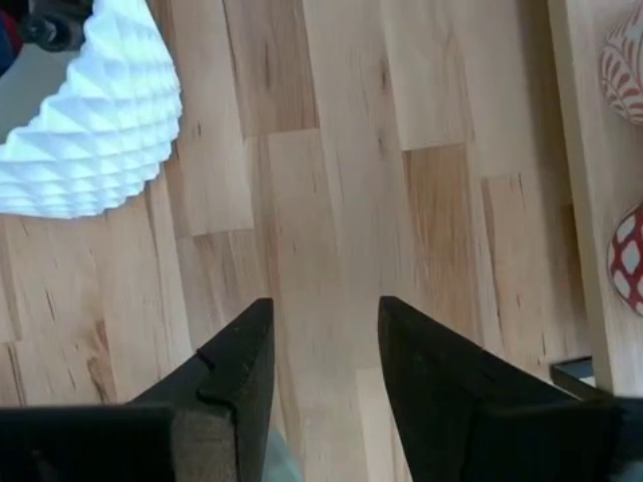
lens-to-spot at (219, 328) distance:
0.238 m.
measured depth of the spot at (231, 390):
0.061 m.
viewer distance to the spot at (129, 249):
0.230 m.
closest between the spot at (444, 137) and the spot at (111, 40):
The spot at (111, 40).
the spot at (347, 79) distance from lens:
0.246 m.
